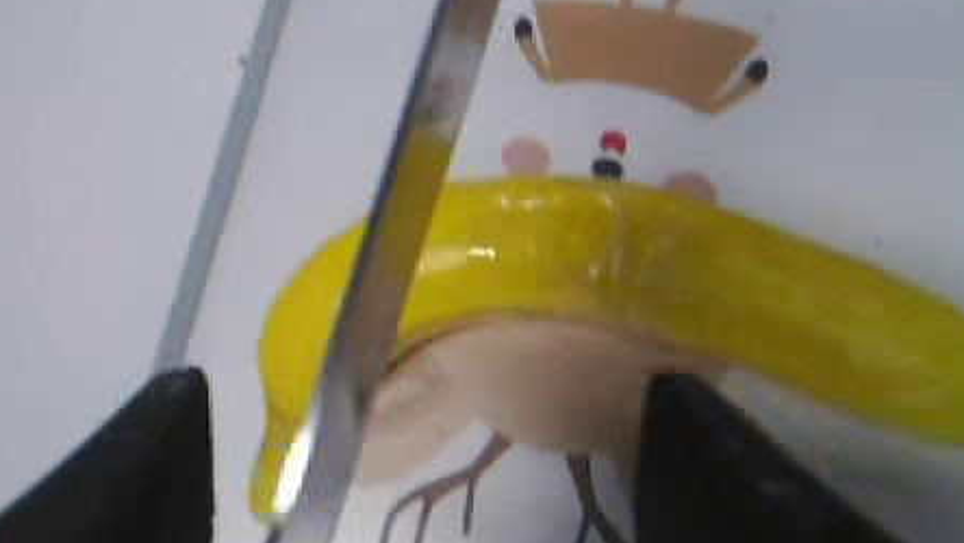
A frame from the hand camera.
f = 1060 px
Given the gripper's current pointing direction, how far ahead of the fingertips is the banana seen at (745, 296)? ~4.5 inches
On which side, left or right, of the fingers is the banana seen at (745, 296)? right
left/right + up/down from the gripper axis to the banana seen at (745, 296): right 2.9 inches, down 1.5 inches
